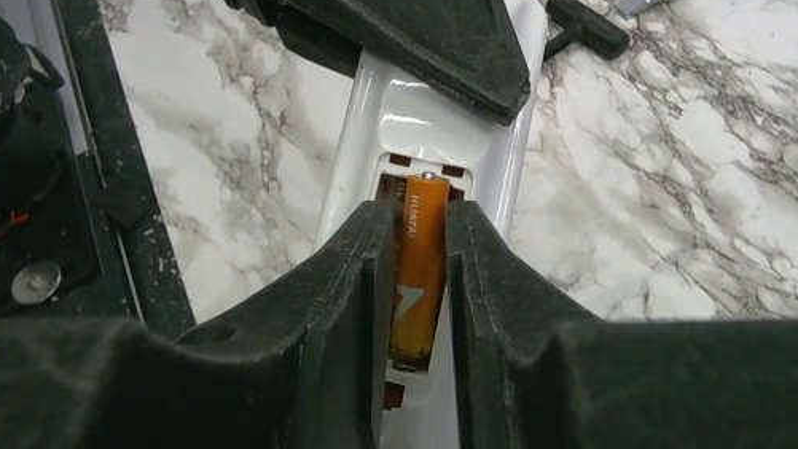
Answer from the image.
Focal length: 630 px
distance from fingertips to the orange battery:
6 mm
